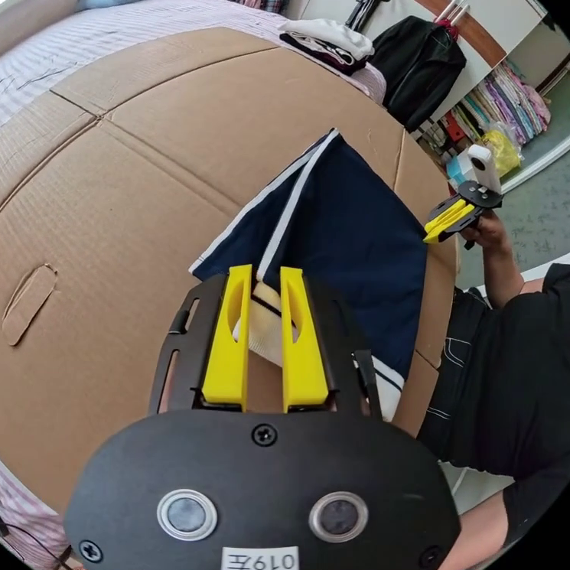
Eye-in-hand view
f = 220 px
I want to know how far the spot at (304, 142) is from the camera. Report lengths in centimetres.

Approximately 34.3 centimetres.

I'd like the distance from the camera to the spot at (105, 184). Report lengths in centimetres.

Approximately 19.5 centimetres.

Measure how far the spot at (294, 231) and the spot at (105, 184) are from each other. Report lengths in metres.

Approximately 0.254 metres.

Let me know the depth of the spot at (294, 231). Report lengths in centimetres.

Approximately 24.2 centimetres.

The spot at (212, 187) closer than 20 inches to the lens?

Yes.

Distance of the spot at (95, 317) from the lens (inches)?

Approximately 6.7 inches.

